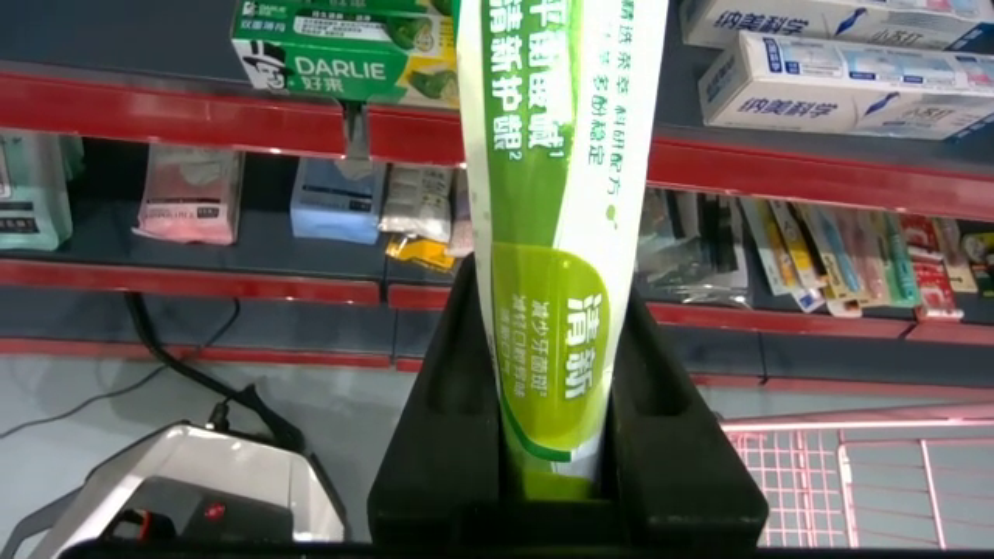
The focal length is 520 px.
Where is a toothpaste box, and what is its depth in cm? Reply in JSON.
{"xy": [795, 84], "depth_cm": 32.5}
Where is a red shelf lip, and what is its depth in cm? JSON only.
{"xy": [95, 109], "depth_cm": 32.8}
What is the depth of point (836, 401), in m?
1.261
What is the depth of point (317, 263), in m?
0.723
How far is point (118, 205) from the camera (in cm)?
71.4
